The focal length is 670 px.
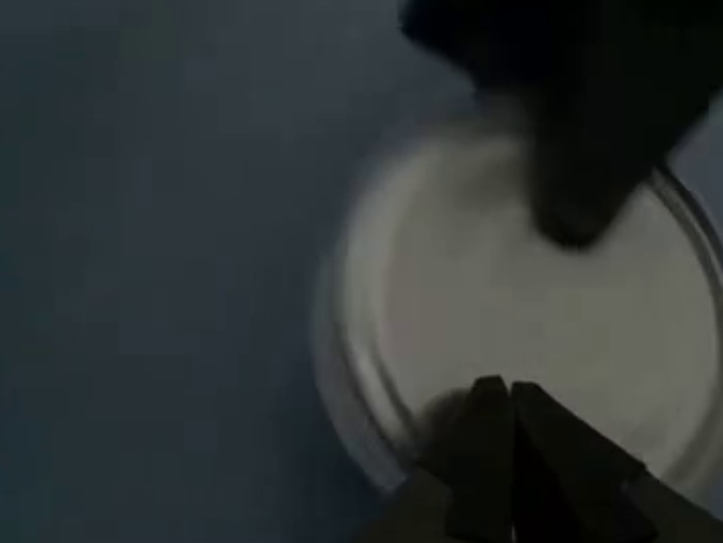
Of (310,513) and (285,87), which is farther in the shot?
(285,87)

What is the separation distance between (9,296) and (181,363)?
0.173 ft

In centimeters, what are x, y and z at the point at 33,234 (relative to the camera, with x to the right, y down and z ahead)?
(-9.6, -1.0, 21.1)

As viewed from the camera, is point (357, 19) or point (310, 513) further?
point (357, 19)

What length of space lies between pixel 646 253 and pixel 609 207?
0.040 feet

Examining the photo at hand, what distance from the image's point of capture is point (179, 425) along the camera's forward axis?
170 millimetres

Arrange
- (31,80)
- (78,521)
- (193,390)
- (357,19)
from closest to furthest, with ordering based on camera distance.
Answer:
(78,521)
(193,390)
(31,80)
(357,19)

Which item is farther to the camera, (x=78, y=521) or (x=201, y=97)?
(x=201, y=97)

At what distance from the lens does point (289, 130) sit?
0.832ft

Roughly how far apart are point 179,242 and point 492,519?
16.8 centimetres

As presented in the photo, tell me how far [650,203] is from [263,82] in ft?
0.604

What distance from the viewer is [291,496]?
0.519 ft

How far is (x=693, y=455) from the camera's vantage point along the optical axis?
0.105 metres

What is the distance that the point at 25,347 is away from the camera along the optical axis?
0.183 meters

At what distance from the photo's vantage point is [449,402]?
108 mm

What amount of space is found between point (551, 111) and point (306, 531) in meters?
0.107

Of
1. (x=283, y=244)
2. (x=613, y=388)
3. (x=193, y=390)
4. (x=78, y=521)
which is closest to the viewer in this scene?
(x=613, y=388)

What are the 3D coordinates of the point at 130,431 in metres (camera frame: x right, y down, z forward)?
(-0.056, 0.039, 0.168)

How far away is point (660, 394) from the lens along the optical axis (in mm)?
109

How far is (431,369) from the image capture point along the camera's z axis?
0.361 feet

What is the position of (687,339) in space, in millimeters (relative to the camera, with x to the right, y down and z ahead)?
(60, 12, 114)

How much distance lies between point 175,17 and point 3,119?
8.9cm

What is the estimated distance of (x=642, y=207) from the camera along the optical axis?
0.126 meters
